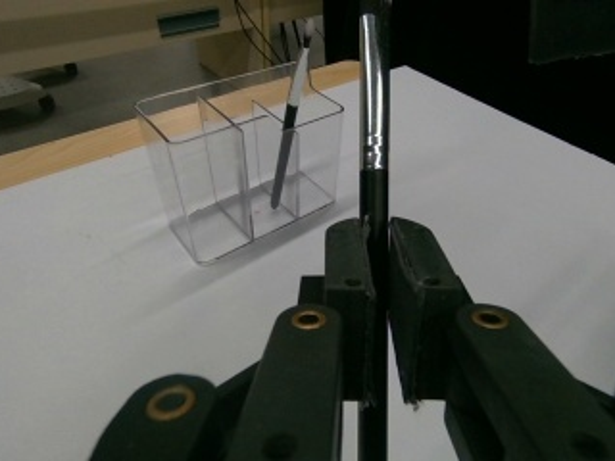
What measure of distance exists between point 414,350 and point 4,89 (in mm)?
1975

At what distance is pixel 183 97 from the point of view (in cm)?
28.0

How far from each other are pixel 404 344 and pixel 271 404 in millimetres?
36

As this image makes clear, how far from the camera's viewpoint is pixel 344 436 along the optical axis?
0.705 ft

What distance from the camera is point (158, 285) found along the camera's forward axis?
0.289 m

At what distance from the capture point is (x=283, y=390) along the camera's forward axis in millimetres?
53

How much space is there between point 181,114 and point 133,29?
127.5cm

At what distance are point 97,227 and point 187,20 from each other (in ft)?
4.281

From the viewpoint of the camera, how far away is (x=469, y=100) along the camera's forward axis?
502mm

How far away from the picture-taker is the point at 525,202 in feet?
1.174

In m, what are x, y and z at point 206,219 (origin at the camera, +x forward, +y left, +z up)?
(0.279, 0.066, 0.007)

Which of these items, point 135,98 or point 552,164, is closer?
point 552,164

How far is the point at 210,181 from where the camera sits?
0.857 feet

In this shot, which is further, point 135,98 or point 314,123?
point 135,98

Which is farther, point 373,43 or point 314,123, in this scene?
point 314,123

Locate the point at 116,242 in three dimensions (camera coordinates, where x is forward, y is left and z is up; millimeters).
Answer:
(318, 142, -9)

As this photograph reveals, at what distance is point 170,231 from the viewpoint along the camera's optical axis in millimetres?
328
